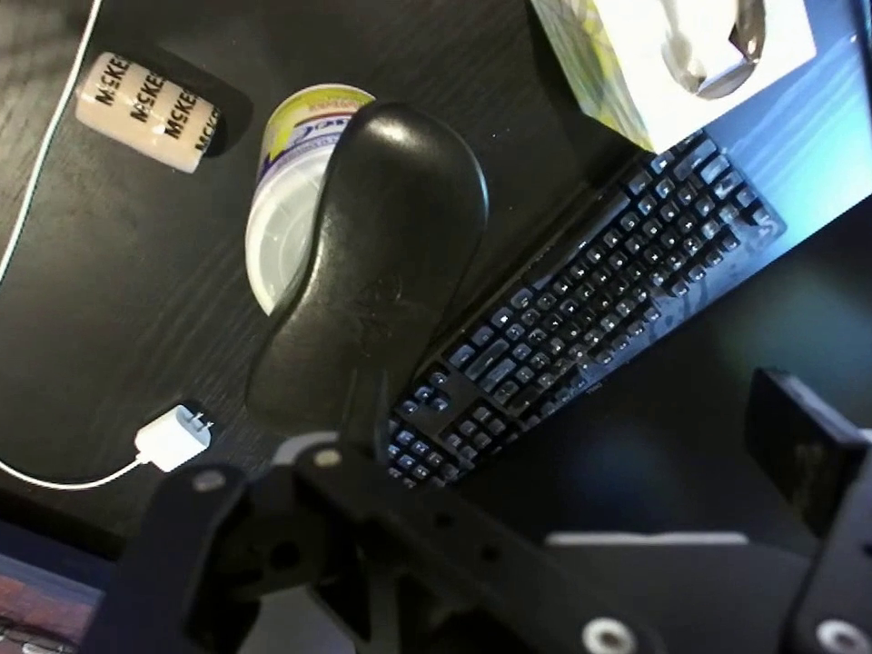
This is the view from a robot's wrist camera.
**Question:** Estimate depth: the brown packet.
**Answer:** about 42.8 cm

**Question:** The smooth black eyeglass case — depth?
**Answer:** about 28.3 cm

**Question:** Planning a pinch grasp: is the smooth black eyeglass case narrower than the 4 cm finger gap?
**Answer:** no

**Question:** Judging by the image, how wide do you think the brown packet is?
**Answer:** about 5.1 cm

